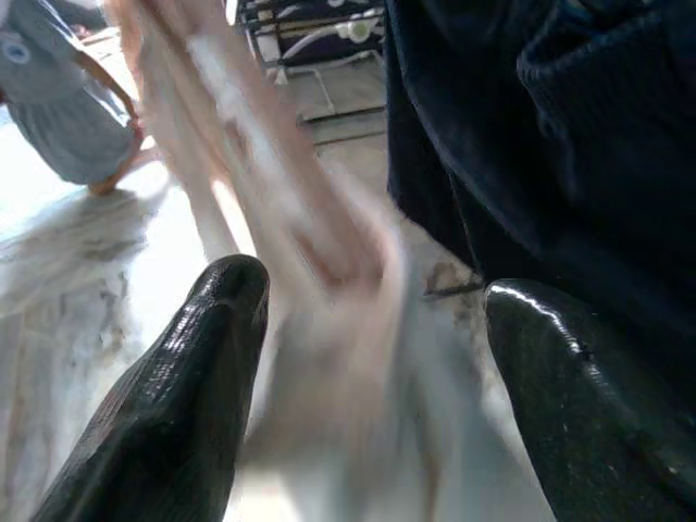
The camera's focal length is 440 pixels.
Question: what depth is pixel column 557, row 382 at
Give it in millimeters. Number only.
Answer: 71

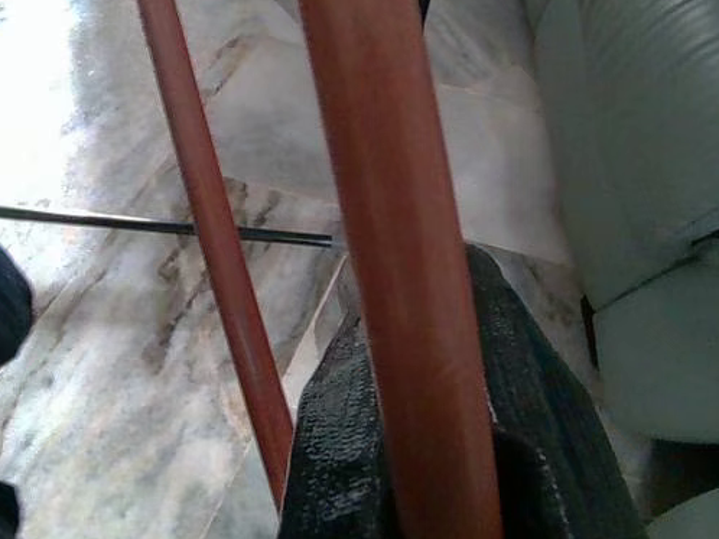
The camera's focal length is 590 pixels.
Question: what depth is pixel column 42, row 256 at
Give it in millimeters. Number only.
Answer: 762

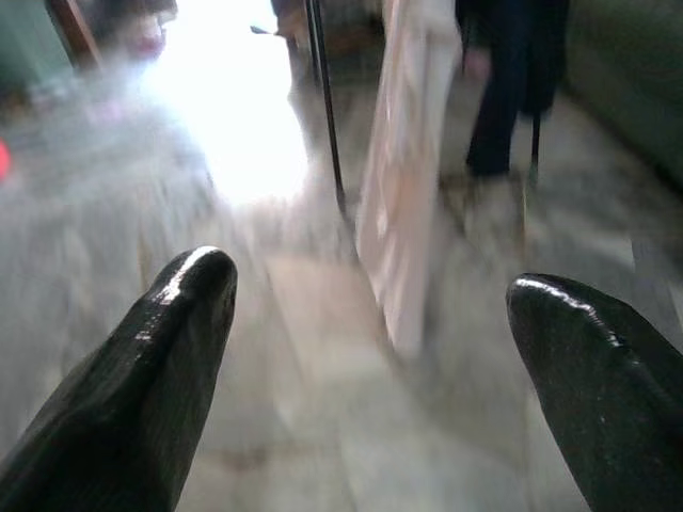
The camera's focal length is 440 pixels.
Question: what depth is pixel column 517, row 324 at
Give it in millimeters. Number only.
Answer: 100

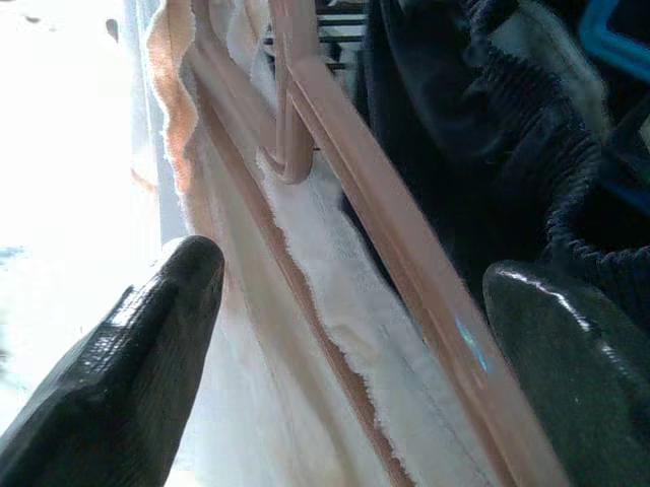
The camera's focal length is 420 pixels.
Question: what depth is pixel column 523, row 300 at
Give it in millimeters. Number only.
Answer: 85

